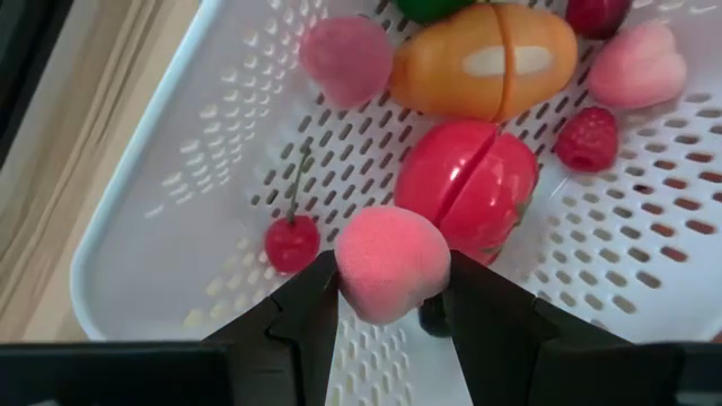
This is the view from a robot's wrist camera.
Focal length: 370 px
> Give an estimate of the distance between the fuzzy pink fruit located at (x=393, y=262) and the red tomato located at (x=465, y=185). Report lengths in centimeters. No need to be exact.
4 centimeters
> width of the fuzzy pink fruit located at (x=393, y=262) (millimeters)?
29 millimeters
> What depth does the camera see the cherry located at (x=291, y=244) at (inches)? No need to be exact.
6 inches
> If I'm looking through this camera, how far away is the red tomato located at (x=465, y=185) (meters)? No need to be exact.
0.12 meters
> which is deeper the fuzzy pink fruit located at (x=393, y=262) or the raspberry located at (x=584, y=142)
the raspberry
